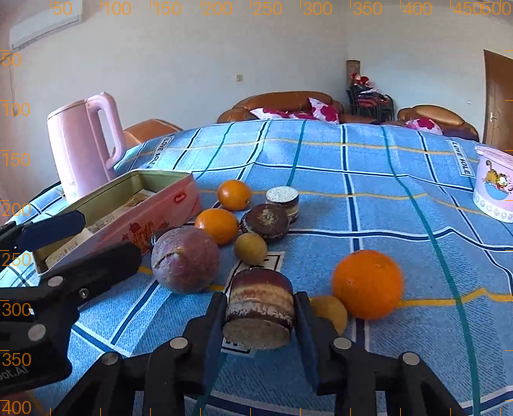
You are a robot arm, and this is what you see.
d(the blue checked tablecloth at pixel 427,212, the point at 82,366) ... 34.1 cm.
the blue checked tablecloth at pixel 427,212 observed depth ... 20.6 cm.
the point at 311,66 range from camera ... 315.4 cm.
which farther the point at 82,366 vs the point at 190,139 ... The point at 190,139.
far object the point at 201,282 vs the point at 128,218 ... The point at 128,218.
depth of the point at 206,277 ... 14.9 cm.
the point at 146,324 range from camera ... 13.3 cm.
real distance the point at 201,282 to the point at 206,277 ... 0.5 cm.
